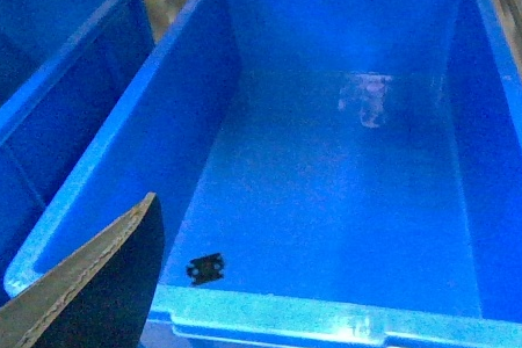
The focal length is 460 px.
Query: Need to align with the box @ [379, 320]: what's my horizontal and vertical correction? Roughly is fine. Reply in plain English.
Result: You point straight at the box after moving 0.03 meters to the right and 0.15 meters down.
Query: Please tell me the depth of the box as seen from the camera. Roughly is fine. Reply in plain English.
Result: The box appears at a camera distance of 0.24 meters.
